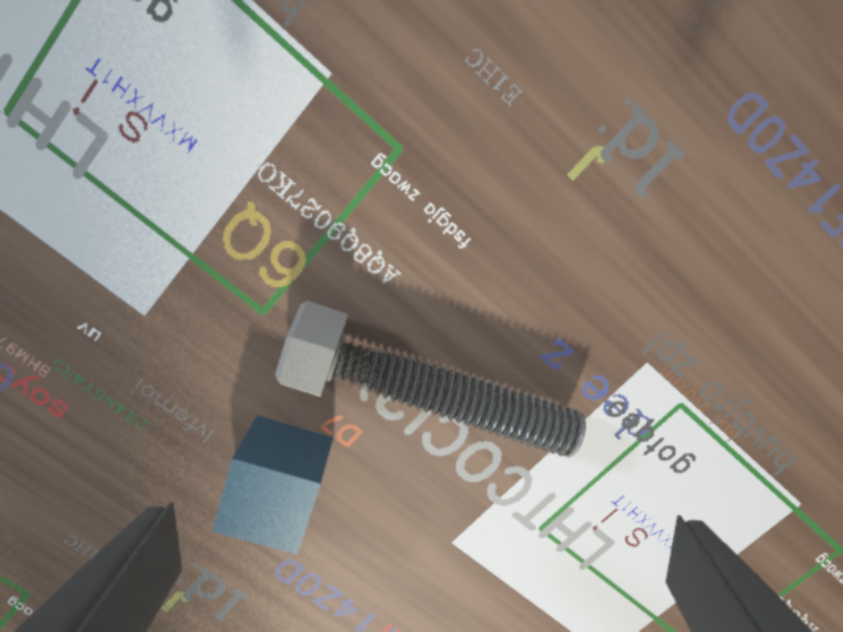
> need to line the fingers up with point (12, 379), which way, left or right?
left
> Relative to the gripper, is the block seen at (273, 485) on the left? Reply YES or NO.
YES
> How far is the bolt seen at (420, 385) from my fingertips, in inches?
2.4 in
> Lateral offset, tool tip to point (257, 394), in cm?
left: 5.7 cm
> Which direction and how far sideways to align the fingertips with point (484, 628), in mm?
right: 23 mm
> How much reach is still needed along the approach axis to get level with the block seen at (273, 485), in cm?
5.1 cm
